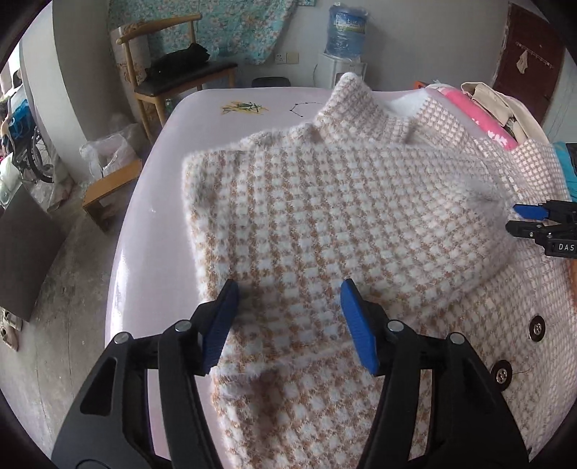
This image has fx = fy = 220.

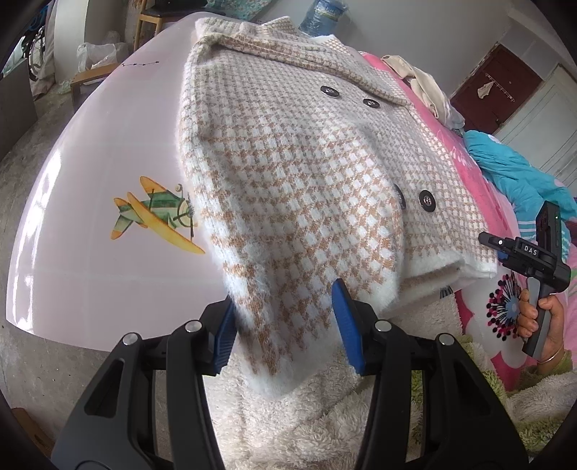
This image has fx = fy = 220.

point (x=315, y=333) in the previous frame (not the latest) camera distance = 115 mm
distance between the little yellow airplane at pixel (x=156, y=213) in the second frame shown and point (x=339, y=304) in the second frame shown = 121 mm
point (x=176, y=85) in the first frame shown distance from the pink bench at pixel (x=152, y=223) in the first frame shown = 766 mm
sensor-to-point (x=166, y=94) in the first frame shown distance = 613 mm
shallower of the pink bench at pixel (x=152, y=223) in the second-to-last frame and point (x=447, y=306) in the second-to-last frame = Point (x=447, y=306) in the second-to-last frame
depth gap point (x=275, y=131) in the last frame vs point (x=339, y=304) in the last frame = 69 mm
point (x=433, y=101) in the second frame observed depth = 530 mm
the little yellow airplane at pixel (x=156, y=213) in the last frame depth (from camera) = 122 mm
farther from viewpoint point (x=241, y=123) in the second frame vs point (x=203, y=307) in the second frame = Point (x=241, y=123) in the second frame
